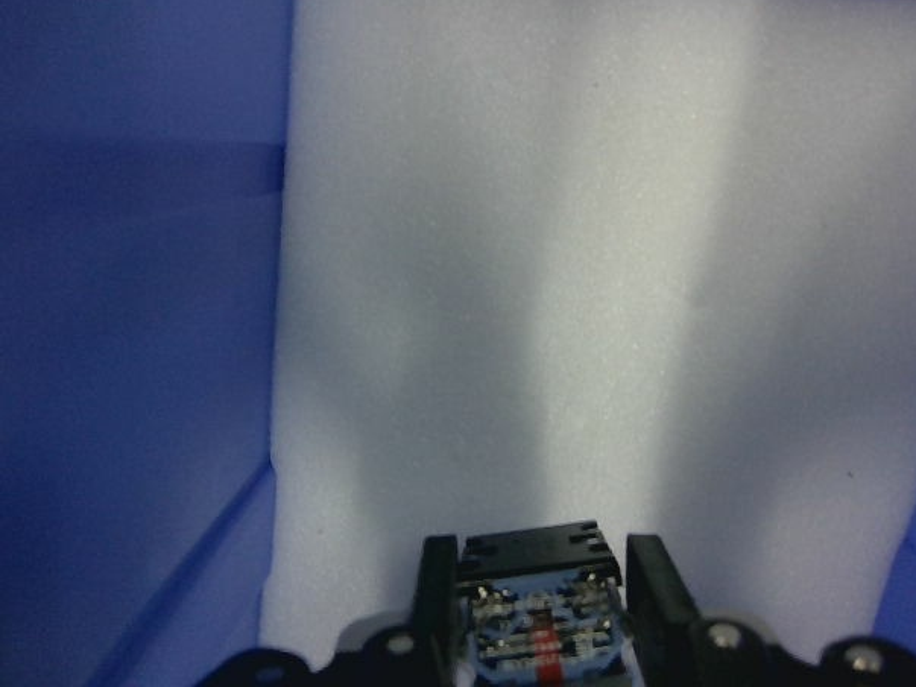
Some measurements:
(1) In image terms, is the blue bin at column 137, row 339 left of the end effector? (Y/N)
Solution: Y
